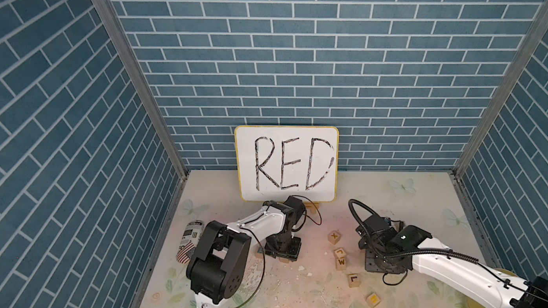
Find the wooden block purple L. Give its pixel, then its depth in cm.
(354, 280), 90.2 cm
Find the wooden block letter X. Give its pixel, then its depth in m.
(333, 237), 0.998 m
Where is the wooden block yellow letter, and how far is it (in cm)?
(373, 299), 86.0 cm
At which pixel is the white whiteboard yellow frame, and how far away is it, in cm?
(276, 164), 101.1 cm
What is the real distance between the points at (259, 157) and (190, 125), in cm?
32.0
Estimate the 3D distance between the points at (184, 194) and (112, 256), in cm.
39.2
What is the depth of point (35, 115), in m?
0.591
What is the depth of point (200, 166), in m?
1.248
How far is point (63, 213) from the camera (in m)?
0.662
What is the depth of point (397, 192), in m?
1.177
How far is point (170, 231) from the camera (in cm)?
105.6
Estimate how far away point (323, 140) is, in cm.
97.3
